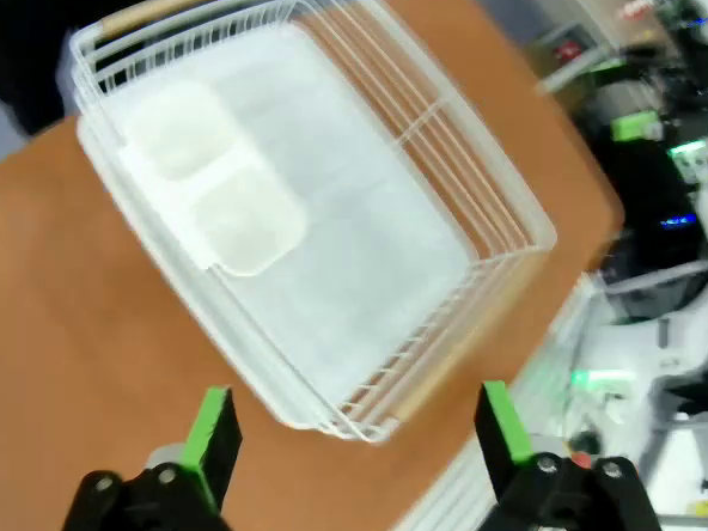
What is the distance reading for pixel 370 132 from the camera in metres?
0.531

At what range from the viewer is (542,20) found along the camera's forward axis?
81.27 inches

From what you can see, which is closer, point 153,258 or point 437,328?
point 153,258

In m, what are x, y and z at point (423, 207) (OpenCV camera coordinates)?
(0.088, -0.073, 0.539)

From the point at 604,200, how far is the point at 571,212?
14.7 centimetres

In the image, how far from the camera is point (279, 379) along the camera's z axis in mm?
416

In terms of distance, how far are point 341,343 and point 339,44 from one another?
40.3 cm

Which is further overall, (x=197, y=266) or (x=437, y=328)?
(x=437, y=328)

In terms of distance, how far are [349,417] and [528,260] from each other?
0.253m

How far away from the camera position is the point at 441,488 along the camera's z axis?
1.822 feet

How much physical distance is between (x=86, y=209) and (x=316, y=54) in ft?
1.111

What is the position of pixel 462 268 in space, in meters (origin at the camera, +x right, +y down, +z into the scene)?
(0.140, 0.004, 0.551)

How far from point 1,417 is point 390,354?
0.417 metres

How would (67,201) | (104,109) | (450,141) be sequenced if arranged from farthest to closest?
(450,141), (67,201), (104,109)

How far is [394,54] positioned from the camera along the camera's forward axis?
0.595 metres

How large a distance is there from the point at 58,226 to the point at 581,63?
1756mm

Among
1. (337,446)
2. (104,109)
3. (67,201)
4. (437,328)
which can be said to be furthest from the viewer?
(437,328)

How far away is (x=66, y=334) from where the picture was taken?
1.117 feet

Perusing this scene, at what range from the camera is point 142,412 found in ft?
1.166

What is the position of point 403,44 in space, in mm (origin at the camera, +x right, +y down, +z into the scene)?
(54, -238, 425)

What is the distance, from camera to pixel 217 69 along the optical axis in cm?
46.0

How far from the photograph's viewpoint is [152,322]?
0.381 meters

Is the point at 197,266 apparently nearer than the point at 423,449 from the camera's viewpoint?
Yes
